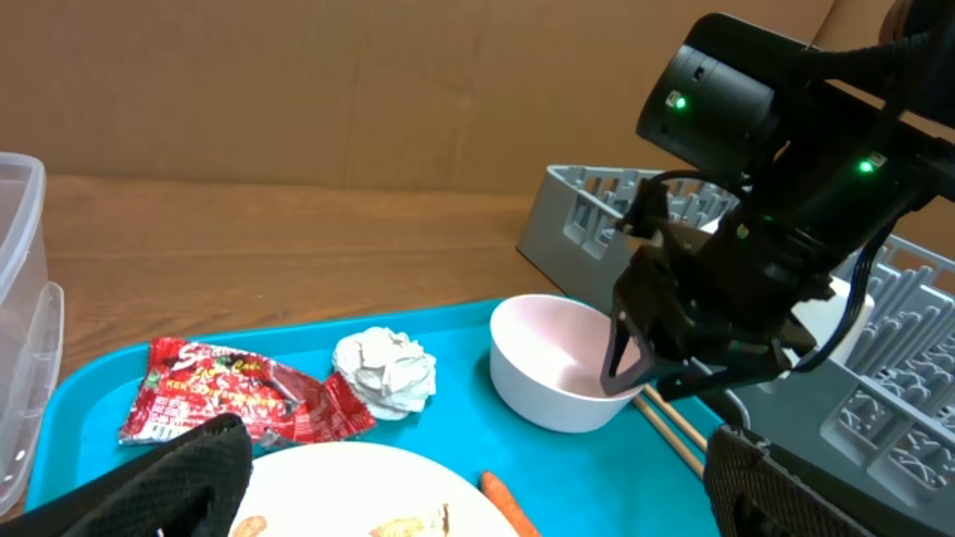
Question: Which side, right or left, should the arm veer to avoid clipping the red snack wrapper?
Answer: right

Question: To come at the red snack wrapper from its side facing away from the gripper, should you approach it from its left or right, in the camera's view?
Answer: left

